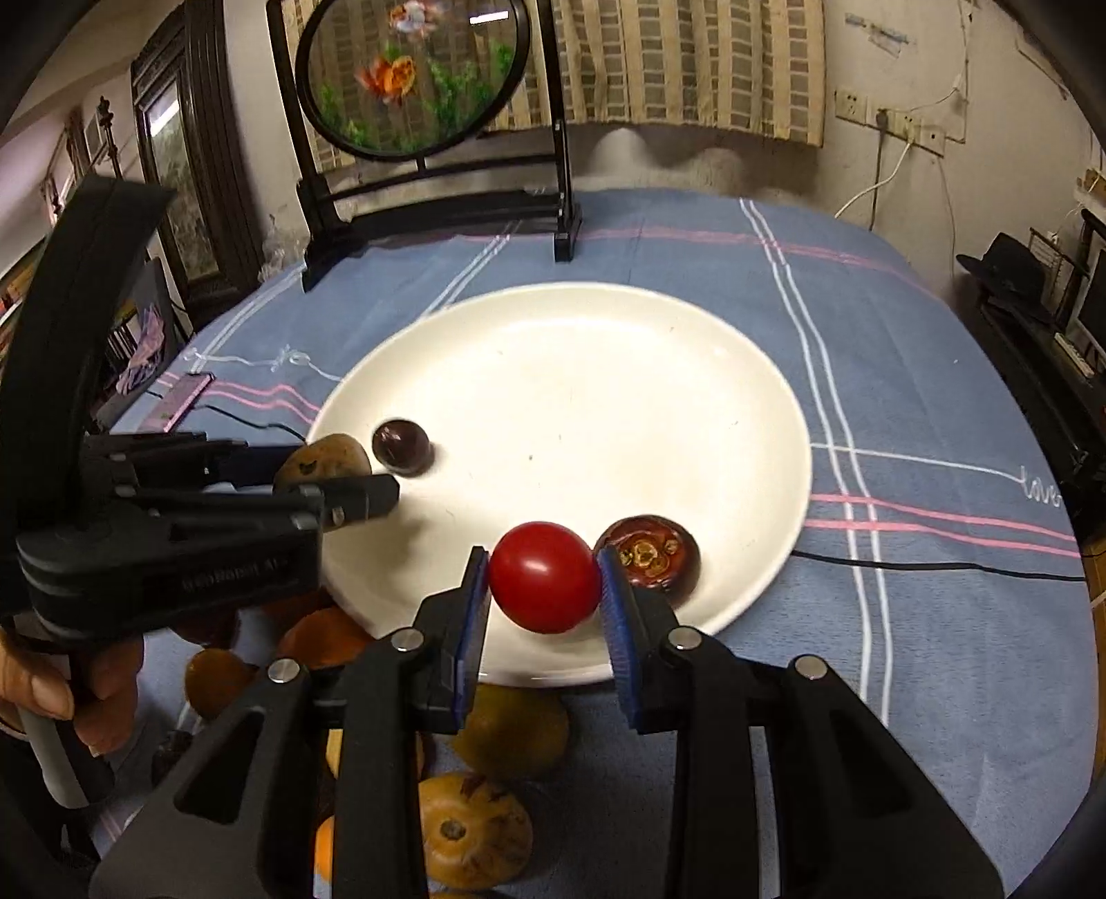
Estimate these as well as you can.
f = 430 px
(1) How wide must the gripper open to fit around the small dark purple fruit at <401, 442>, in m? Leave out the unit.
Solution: 0.028
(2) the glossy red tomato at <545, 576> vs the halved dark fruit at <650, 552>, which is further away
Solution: halved dark fruit
